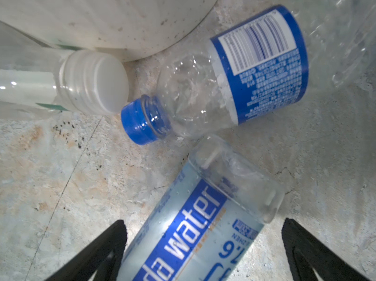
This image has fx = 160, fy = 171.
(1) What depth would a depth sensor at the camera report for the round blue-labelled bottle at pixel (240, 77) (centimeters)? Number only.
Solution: 7.8
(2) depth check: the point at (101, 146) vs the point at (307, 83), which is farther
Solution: point at (101, 146)
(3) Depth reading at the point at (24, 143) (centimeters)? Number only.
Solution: 16.2
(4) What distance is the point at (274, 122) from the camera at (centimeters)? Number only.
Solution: 12.7
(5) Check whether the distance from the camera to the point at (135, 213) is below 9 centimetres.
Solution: nope
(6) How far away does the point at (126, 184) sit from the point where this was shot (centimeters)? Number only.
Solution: 14.7
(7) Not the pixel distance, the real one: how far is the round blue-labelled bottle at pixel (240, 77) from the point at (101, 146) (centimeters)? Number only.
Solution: 13.1
